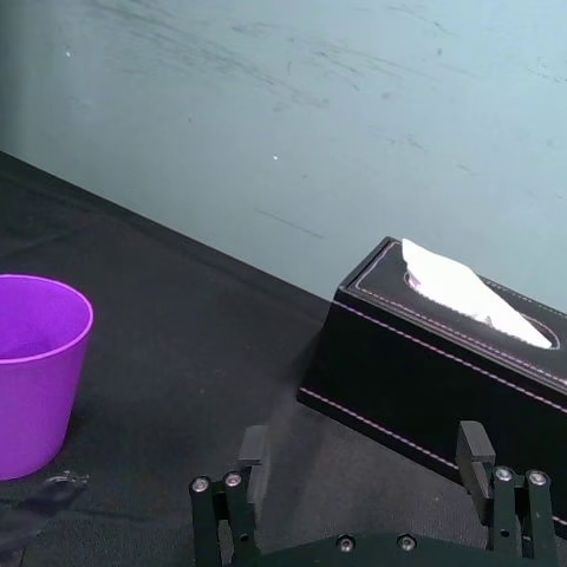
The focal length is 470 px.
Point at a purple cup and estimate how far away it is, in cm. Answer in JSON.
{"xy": [20, 327], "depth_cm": 23.4}
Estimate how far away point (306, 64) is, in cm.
63.1
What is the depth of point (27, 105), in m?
0.81
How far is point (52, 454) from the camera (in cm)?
23.0
